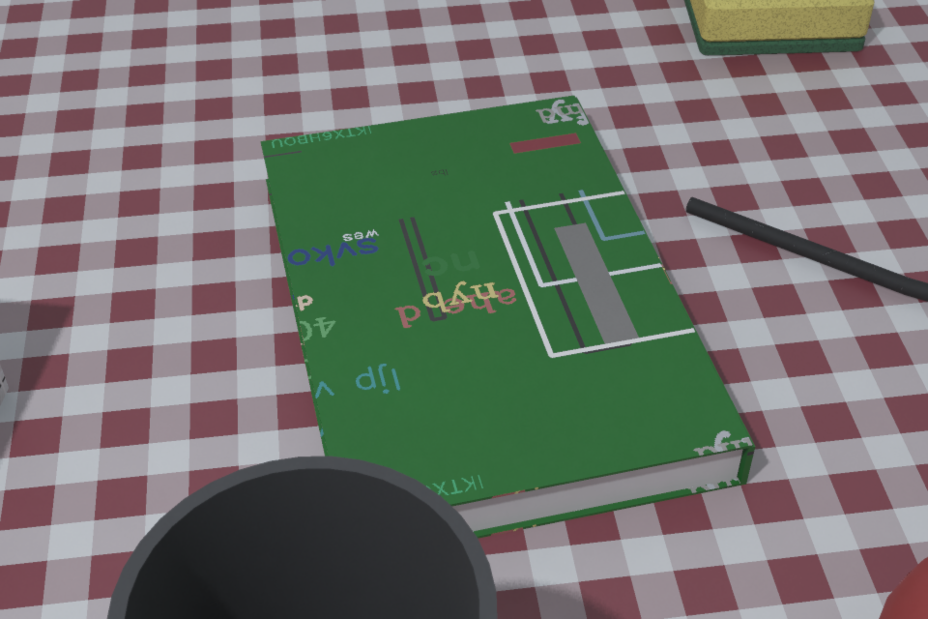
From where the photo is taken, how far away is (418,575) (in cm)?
25.8

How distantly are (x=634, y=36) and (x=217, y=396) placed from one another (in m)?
0.246

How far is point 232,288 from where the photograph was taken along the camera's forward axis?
1.459 feet

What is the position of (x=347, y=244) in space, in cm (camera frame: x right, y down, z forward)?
(-3.8, -2.1, 43.3)

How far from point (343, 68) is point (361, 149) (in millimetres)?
79

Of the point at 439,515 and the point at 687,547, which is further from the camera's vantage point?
the point at 687,547

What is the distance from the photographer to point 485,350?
1.310 ft

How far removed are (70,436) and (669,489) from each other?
0.178 meters

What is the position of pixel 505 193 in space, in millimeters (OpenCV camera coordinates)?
(14, -39, 451)

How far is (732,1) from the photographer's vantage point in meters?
0.524

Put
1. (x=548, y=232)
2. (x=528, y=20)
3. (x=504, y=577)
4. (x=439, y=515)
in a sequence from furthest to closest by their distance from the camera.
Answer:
(x=528, y=20), (x=548, y=232), (x=504, y=577), (x=439, y=515)

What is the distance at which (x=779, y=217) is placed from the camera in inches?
18.49

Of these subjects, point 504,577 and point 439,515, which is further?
point 504,577

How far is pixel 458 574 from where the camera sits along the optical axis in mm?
243

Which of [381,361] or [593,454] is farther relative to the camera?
[381,361]

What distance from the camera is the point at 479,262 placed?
427 millimetres

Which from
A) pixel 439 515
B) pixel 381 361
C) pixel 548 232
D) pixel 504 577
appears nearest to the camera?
pixel 439 515

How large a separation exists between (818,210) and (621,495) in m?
0.152

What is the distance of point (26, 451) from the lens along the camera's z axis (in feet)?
1.298

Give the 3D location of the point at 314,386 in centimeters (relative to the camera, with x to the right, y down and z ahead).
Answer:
(-4.4, 2.2, 38.9)

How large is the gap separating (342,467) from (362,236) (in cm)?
19.4

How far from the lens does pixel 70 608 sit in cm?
35.7

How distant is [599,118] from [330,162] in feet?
0.367
